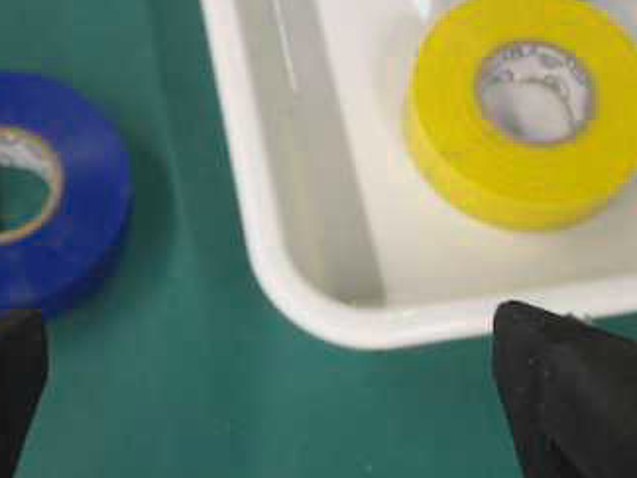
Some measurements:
Give me the range from the camera to the blue roll near column 0, row 189. Reply in plain English. Answer: The blue roll near column 0, row 189 appears at a camera distance of 37.4 cm.
depth of the spot at pixel column 113, row 85
Reply in plain English. Answer: The scene depth at the spot at pixel column 113, row 85 is 39.4 cm.
What distance separates the spot at pixel column 337, row 445 from the camera? Reply in plain English. Answer: Along the camera's viewing axis, the spot at pixel column 337, row 445 is 35.0 cm out.
